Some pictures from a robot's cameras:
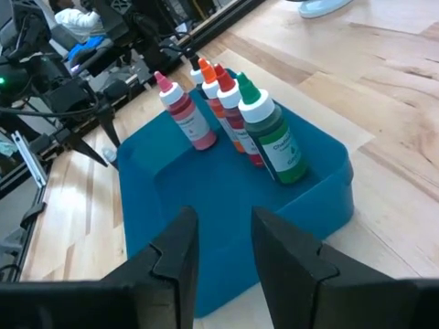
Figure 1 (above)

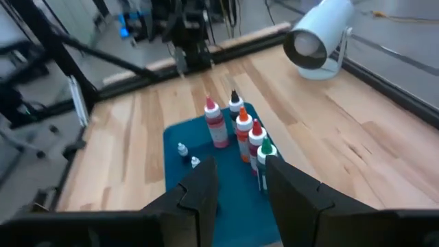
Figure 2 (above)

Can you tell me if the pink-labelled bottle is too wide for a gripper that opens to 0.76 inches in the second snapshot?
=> Yes
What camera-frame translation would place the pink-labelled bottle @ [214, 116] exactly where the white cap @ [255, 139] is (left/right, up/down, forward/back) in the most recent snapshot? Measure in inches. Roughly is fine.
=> Right: 2 inches, down: 1 inch, back: 3 inches
